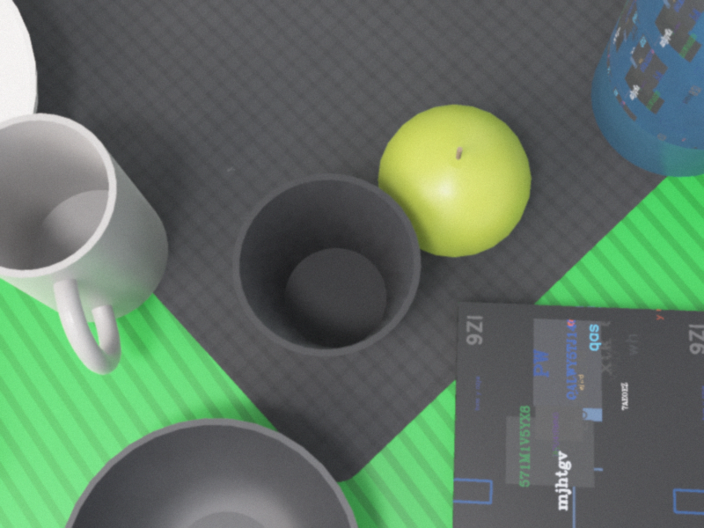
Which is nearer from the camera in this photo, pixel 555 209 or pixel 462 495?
pixel 462 495

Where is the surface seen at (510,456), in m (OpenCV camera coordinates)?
(0.075, 0.091, 0.467)

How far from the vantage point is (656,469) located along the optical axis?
463 millimetres

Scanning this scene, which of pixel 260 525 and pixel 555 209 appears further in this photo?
pixel 555 209

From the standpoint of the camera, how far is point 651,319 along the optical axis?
0.480 metres

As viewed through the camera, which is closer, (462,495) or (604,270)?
(462,495)

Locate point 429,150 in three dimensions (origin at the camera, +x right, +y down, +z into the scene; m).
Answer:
(0.035, -0.052, 0.449)

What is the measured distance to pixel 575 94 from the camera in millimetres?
522

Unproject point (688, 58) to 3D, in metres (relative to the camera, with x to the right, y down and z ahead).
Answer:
(0.136, -0.083, 0.400)

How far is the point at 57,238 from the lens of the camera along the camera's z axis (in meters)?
0.510

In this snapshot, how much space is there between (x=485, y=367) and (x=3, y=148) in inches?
9.60

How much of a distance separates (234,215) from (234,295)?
4.2 cm

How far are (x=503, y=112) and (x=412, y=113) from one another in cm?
4.8

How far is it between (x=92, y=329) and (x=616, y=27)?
297mm

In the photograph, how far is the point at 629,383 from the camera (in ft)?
1.551

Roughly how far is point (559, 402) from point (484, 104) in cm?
16.1

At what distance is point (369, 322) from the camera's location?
1.617 feet

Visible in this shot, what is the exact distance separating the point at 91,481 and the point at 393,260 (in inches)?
6.67

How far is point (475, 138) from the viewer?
0.449 metres

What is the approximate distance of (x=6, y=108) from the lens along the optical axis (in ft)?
1.704

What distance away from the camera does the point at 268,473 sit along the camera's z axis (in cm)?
46.7
